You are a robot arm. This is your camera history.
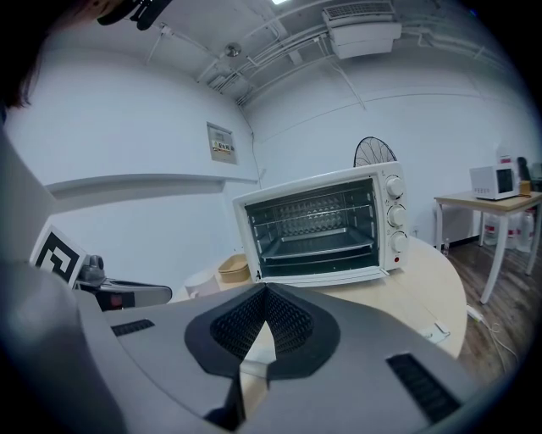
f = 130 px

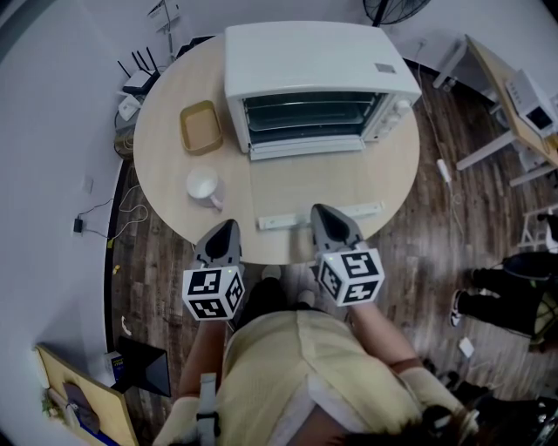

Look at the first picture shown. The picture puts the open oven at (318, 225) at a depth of 0.50 metres.
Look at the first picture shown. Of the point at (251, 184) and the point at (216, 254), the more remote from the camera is the point at (251, 184).
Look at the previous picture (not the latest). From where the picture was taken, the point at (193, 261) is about 1.08 metres away.
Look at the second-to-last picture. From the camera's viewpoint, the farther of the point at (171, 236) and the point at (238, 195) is the point at (238, 195).
